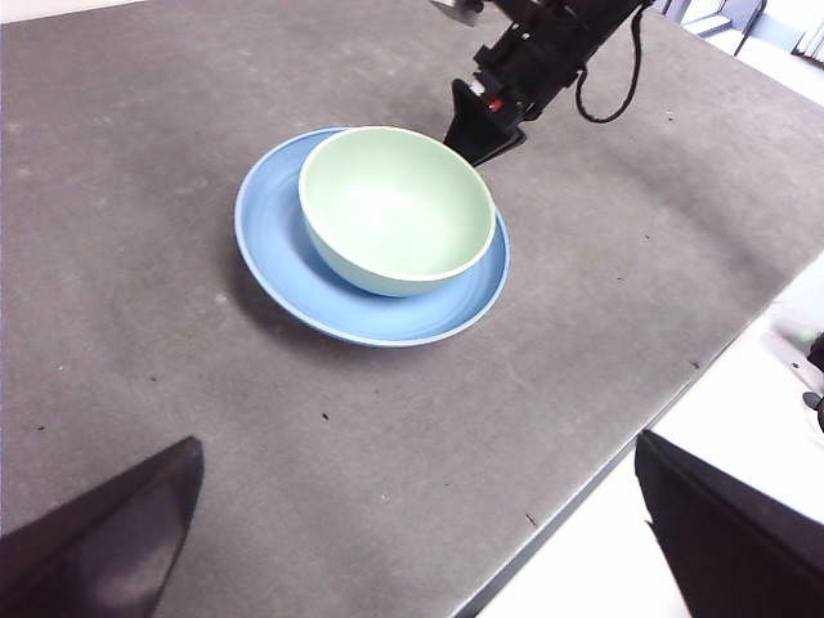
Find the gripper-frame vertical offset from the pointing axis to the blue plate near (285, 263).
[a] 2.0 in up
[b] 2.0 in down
[b]
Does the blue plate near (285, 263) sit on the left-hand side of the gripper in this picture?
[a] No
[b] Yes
[b]
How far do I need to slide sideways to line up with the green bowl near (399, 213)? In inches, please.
0.8 in to the left
